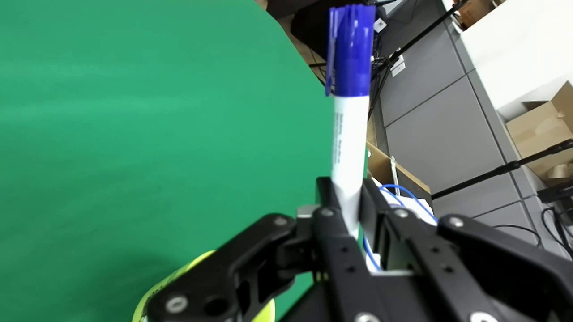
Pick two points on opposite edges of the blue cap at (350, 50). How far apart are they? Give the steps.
Physical size ≈ 1.9 cm
Edge pixels: (328, 49), (371, 51)
Size in the image = √((371 − 328)² + (51 − 49)²) = 43 px
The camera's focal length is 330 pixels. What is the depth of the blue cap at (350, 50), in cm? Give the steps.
Distance = focal length × physical size ÷ size in the image = 330 × 1.9 ÷ 43 = 14.6 cm
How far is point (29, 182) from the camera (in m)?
0.284
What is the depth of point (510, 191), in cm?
160.7
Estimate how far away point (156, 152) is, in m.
0.376
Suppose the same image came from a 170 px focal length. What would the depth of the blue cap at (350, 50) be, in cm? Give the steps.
Distance = focal length × physical size ÷ size in the image = 170 × 1.9 ÷ 43 = 7.5 cm
